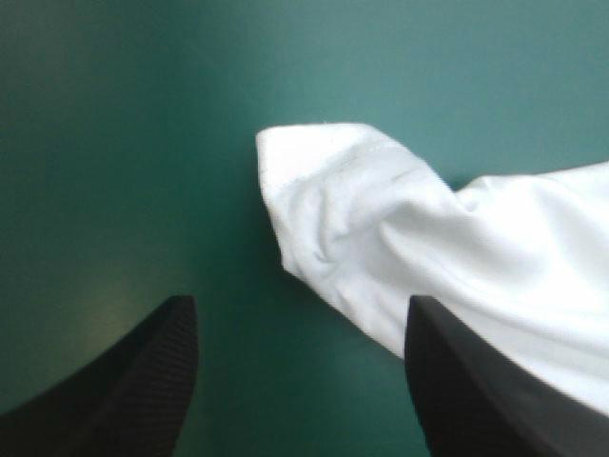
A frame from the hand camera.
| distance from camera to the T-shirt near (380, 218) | 0.177 m |
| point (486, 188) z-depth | 0.175 m |
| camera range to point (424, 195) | 0.170 m |
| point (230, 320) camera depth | 0.185 m |
